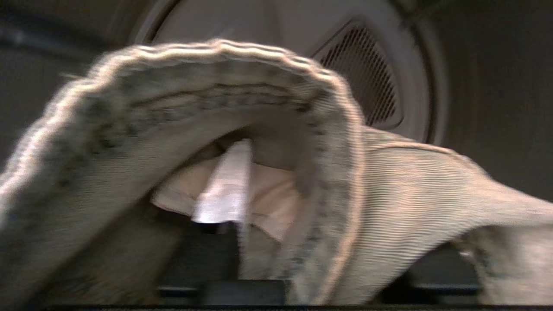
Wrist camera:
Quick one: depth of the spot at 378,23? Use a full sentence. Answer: The spot at 378,23 sits 21.7 inches from the camera.
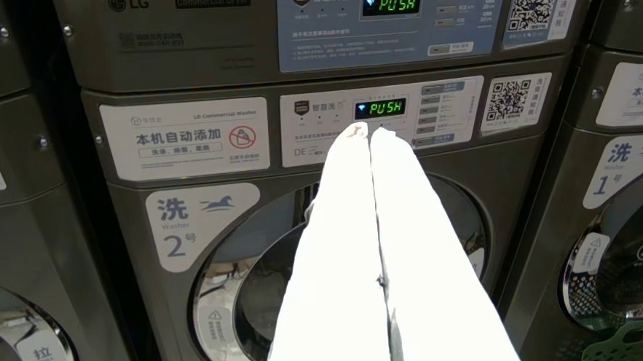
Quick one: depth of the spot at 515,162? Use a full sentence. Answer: The spot at 515,162 sits 30.2 inches from the camera.
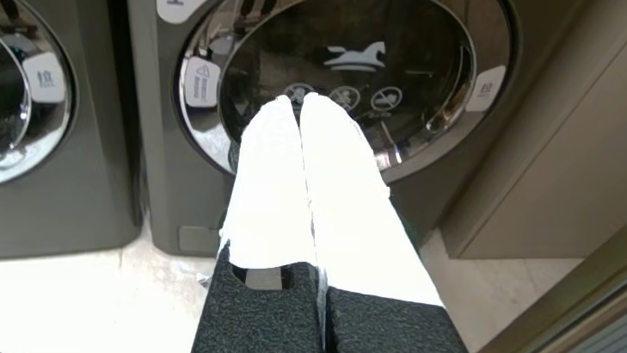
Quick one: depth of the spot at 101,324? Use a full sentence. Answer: The spot at 101,324 sits 46.0 inches from the camera.
